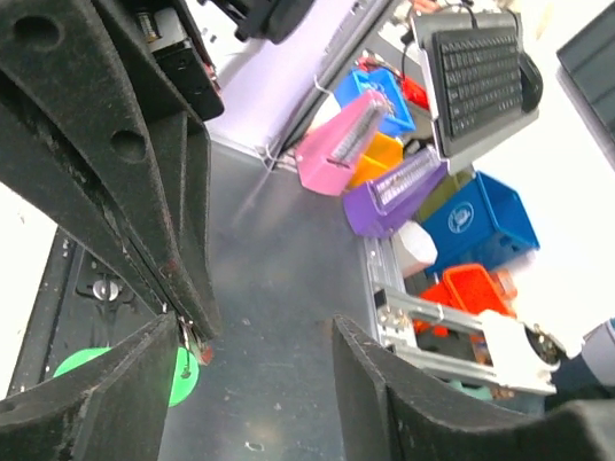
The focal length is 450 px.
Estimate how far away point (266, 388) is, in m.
0.616
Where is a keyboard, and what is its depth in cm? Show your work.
Location: (474, 60)
Endpoints: (473, 28), (481, 130)
Size in pixels = √((481 − 473)² + (130 − 28)²) = 102 px
Real size ≈ 13.5 cm
Distance = focal length × real size ÷ size in pixels = 450 × 13.5 ÷ 102 = 59.6 cm
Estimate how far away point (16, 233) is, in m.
0.547
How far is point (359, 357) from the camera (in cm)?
10.6
